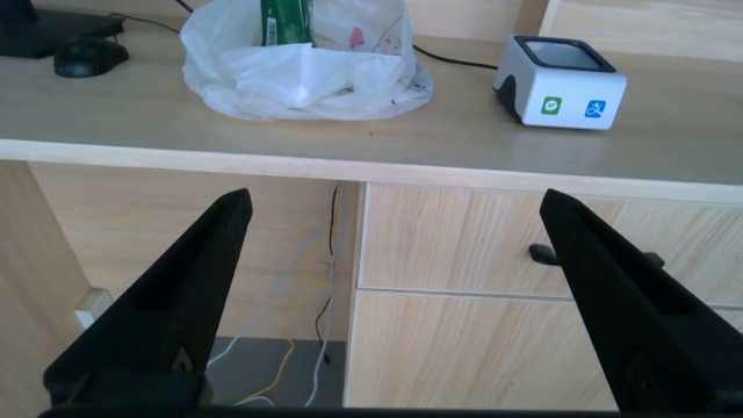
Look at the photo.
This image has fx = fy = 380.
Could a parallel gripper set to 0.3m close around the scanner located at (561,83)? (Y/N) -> Y
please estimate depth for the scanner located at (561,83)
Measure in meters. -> about 0.351m
